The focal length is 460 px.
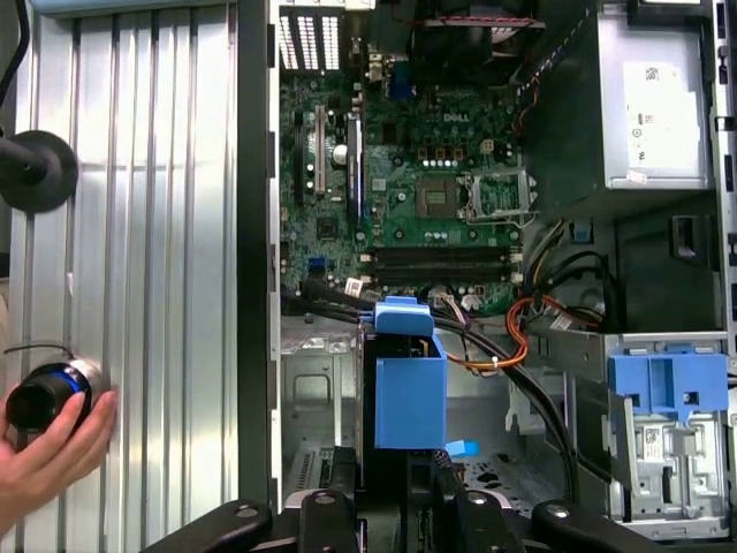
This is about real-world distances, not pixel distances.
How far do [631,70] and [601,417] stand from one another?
25.3cm

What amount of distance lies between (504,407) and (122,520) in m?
0.402

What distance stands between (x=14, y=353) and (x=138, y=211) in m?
0.183

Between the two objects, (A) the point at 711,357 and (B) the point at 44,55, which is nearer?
(A) the point at 711,357

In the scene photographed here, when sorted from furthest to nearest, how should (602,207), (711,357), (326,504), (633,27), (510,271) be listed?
(510,271)
(602,207)
(633,27)
(711,357)
(326,504)

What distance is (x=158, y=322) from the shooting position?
45.8cm

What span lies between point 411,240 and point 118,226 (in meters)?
0.299

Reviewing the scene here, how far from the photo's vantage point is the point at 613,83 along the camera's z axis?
33.1cm

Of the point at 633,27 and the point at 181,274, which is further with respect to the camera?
the point at 181,274

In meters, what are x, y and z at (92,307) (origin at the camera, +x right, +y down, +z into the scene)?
(-0.279, 0.025, 0.455)

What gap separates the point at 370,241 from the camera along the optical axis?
0.455 m

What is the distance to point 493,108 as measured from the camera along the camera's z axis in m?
0.469

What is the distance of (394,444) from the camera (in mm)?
123

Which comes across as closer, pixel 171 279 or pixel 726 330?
pixel 726 330

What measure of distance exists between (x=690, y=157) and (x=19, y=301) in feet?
1.992

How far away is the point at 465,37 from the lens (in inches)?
13.45

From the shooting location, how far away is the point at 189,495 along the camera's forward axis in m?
0.453

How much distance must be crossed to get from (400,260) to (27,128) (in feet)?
1.324

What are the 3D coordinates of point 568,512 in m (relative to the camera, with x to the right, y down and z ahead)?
(0.046, 0.054, 0.105)

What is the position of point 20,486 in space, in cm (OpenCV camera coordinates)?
(-29.8, 17.5, 38.5)

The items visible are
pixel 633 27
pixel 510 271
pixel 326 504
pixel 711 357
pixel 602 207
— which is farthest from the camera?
pixel 510 271

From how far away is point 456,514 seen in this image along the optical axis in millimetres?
104

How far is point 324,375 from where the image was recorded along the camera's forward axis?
18.08 inches
